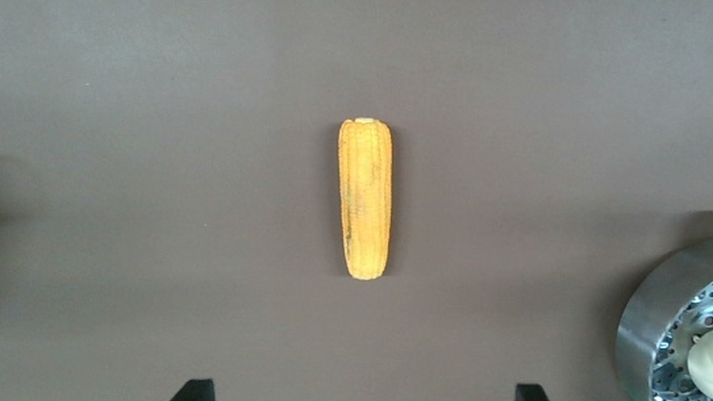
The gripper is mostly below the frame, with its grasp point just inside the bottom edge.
planar fingertip move to the corn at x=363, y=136 (cm) = 2.2 left; 9.1 up
tool tip to the corn along axis (cm) = 31.4
